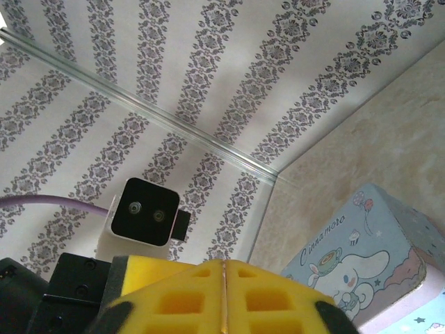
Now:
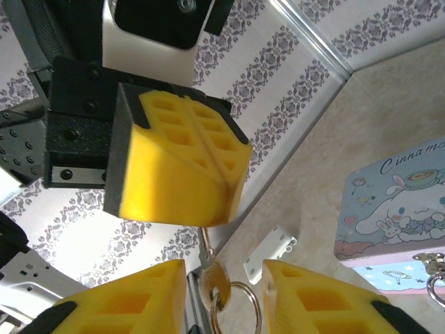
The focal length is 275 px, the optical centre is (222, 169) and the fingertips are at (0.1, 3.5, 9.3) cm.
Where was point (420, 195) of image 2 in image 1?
[330, 278]
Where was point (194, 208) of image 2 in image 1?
out of view
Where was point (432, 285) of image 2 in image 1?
out of view
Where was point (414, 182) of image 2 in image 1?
[324, 267]
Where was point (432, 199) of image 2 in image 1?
[339, 280]
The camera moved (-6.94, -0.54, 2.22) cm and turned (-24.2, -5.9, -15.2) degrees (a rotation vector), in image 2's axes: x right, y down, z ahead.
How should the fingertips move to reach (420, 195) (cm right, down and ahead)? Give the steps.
In image 1: (330, 278)
Lens distortion: small
With the camera's turn undone = (330, 278) rotated by (24.2, 5.9, 15.2) degrees = (336, 186)
Parallax in x = 336 − 420 = -84 px
Pixels from centre = 336 − 222 = 114 px
Depth = (focal length × move right − pixels from centre × move ahead) / parallax = (275 × (-6.94) − 114 × 2.22) / (-84) = (-1908.5 − 253.08) / (-84) = -2161.58 / (-84) = 25.7 cm
Right of the camera ≈ 18.8 cm
Down from the camera ≈ 2.4 cm
Offset = (right, down, depth) − fingertips = (18.8, 2.4, 25.7) − (0.1, 3.5, 9.3) = (18.7, -1.1, 16.4) cm
Would the fingertips close on that exact spot? no
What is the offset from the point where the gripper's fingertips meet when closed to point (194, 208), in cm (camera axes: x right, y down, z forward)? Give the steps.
In image 1: out of view, so can't triangulate
Estimated depth ≈ 9.1 cm
Right of the camera = (x − centre x) × depth / focal length = (194 − 222) × 9.1 / 275 = -0.9 cm
Down from the camera = (y − centre y) × depth / focal length = (208 − 169) × 9.1 / 275 = 1.3 cm
Offset = (right, down, depth) − fingertips = (-0.9, 1.3, 9.1) − (0.1, 3.5, 9.3) = (-1.0, -2.2, -0.2) cm
Would the fingertips close on that exact spot? no
